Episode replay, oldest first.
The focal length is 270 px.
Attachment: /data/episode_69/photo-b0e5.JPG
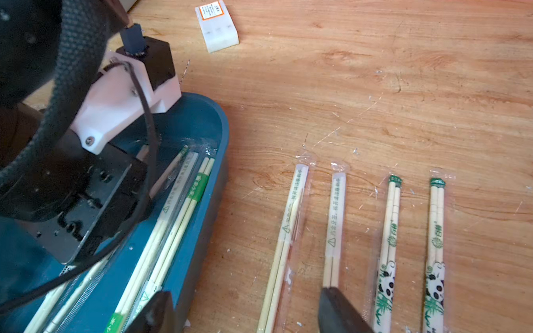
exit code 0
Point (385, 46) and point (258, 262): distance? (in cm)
30.6 centimeters.

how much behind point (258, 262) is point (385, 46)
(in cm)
13.1 centimeters.

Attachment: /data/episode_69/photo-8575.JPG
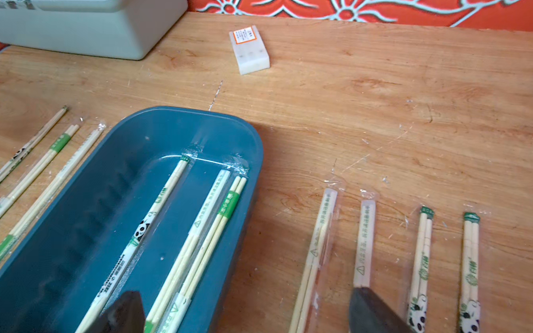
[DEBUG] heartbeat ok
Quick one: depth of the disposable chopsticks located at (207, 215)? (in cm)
26.5 centimeters.

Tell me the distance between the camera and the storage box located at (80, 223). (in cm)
23.9 centimeters.

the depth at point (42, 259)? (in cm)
21.1 centimeters.

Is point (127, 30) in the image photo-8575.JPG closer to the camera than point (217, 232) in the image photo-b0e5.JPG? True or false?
False.

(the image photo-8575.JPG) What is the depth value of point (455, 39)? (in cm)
40.4 centimeters.

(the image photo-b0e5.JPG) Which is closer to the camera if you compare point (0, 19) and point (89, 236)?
Point (0, 19).

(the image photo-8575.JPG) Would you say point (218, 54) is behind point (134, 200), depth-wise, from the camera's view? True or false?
True.

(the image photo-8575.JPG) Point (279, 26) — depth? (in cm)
47.3 centimeters.

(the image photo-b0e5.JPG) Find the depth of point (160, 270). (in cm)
22.0 centimeters.

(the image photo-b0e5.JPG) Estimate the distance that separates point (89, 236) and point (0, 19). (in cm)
11.8 centimeters.

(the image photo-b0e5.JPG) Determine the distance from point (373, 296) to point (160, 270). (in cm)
16.9 centimeters.

